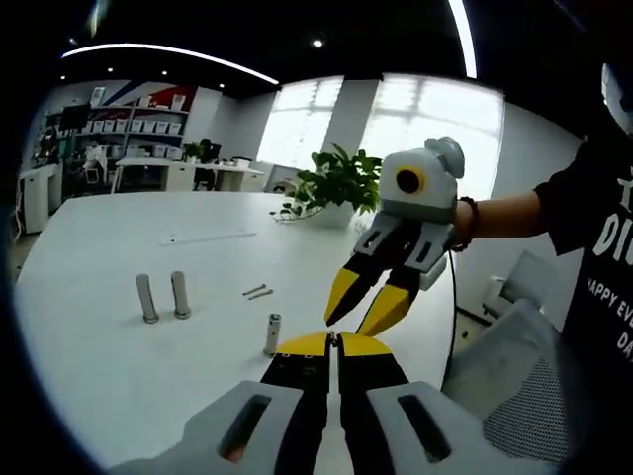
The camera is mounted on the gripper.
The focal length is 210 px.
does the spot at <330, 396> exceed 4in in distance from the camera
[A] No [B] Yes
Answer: B
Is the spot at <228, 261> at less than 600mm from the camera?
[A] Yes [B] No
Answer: A
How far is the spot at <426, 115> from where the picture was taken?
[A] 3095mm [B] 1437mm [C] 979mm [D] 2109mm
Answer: D
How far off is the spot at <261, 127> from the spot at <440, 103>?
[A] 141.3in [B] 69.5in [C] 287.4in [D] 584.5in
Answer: A
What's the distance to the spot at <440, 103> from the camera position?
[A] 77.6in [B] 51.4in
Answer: A
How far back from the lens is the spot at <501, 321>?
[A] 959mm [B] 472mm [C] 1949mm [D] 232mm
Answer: D
